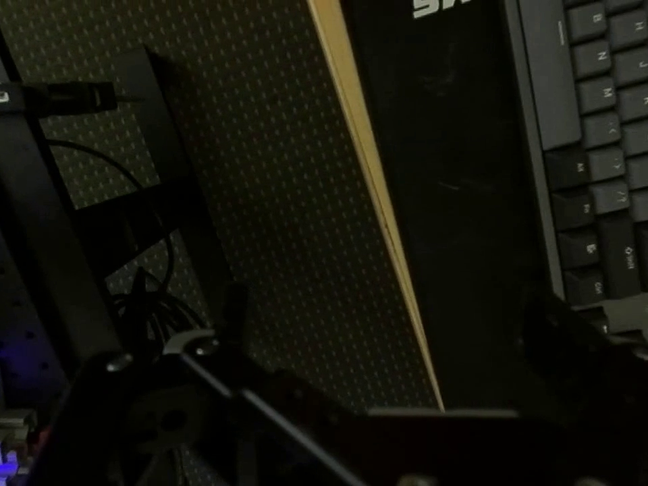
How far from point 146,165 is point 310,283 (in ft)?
1.472

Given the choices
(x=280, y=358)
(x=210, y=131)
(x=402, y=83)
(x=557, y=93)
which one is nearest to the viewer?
(x=557, y=93)

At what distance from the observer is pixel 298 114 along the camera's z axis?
1.054 m

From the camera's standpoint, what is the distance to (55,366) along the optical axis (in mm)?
358

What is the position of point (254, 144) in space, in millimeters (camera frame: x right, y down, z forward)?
(-150, -214, 1065)

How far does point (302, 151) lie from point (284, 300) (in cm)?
34.0

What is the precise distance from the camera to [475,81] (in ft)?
0.983

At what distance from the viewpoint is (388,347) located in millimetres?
1166

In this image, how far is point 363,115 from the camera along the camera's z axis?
11.97 inches

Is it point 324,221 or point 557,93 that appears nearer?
point 557,93

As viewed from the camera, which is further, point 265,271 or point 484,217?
point 265,271

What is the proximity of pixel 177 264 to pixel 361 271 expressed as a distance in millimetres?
415

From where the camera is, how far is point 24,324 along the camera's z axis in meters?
0.350

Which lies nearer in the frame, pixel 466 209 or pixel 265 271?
pixel 466 209

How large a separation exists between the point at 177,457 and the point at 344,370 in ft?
2.693

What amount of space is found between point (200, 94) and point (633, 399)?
1058 mm

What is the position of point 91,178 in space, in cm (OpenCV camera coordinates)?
(-51.6, -14.3, 107.3)

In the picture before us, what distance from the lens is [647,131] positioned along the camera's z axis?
27.5 centimetres

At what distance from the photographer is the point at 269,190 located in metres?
1.084

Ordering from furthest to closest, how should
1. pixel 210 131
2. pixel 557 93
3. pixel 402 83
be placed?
1. pixel 210 131
2. pixel 402 83
3. pixel 557 93

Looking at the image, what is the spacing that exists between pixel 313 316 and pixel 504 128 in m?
0.884

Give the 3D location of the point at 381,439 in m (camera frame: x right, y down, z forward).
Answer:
(0.009, 0.031, 0.078)

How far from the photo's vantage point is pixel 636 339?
30.7cm
